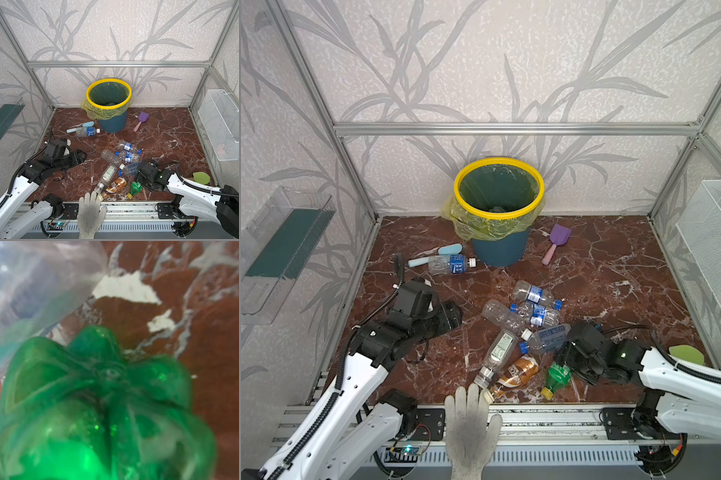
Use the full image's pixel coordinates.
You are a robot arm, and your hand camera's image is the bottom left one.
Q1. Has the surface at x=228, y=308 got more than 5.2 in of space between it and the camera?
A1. no

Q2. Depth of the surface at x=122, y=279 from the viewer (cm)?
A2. Roughly 8.5 cm from the viewpoint.

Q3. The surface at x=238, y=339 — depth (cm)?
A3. 8.5 cm or so.

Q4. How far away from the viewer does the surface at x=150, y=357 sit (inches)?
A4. Close to 3.7 in.

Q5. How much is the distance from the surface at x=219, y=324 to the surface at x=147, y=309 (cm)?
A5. Best guess: 2.4 cm.

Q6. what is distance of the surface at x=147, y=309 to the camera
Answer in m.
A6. It's about 0.087 m away.

